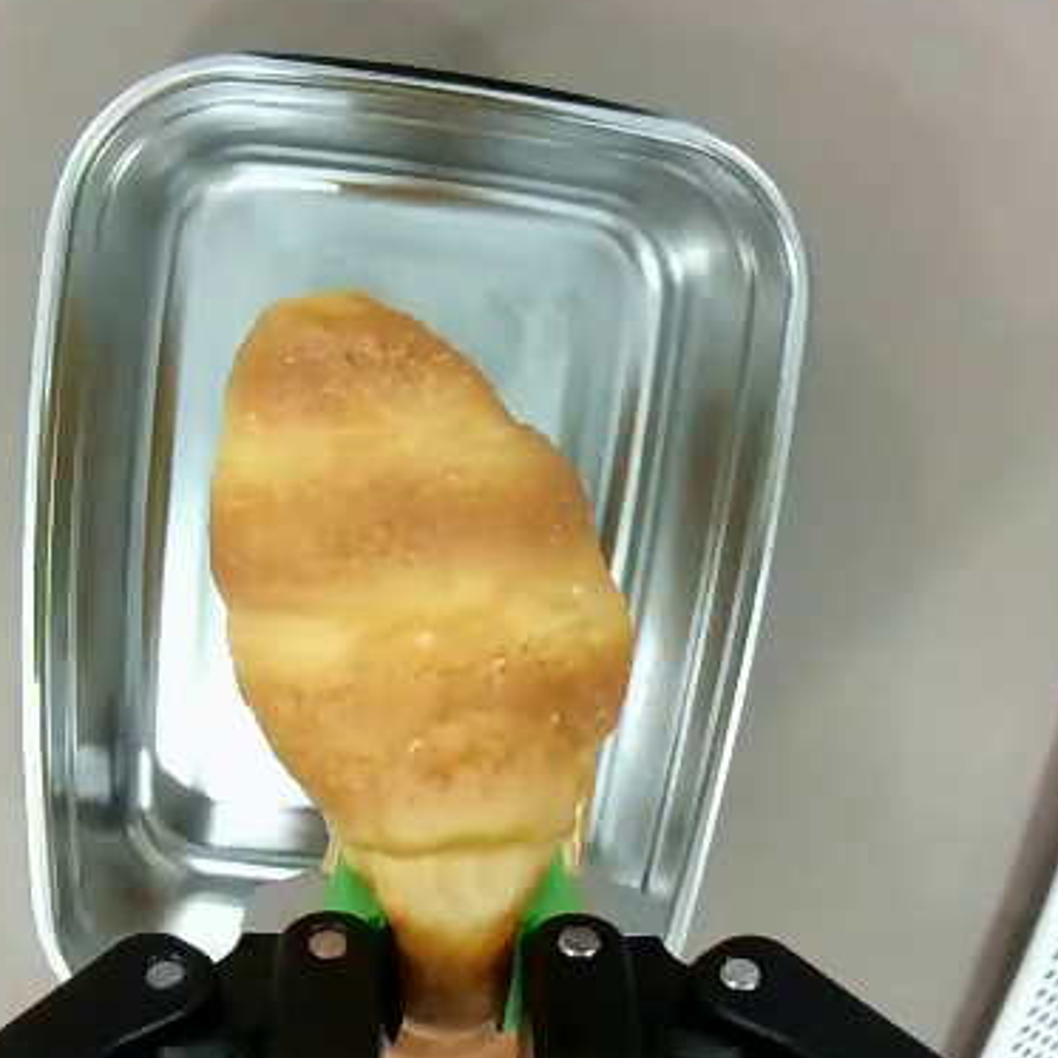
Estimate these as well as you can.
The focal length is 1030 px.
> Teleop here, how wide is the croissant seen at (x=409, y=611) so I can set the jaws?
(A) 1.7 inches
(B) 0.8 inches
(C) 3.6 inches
(A) 1.7 inches
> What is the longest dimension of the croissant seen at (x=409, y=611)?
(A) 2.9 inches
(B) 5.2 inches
(A) 2.9 inches
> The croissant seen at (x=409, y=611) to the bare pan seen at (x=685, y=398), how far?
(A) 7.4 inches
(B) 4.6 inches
(B) 4.6 inches
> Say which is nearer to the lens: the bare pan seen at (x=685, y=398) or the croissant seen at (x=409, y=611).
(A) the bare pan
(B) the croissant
(B) the croissant
